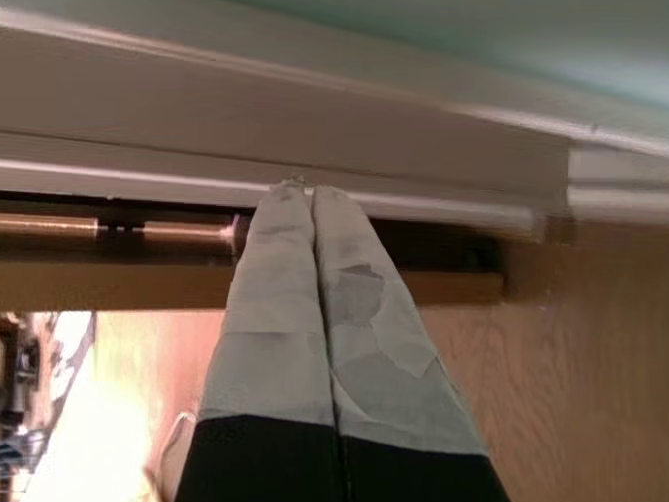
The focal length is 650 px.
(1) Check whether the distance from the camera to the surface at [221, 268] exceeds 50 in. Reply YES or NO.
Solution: NO
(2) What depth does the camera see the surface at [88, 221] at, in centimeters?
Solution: 59.1 cm
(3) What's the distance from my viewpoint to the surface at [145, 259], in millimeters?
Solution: 599 mm
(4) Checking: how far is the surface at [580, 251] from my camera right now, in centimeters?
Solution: 81.0 cm
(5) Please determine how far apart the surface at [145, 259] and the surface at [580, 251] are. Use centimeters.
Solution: 51.5 cm
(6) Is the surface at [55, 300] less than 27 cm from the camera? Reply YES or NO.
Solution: NO
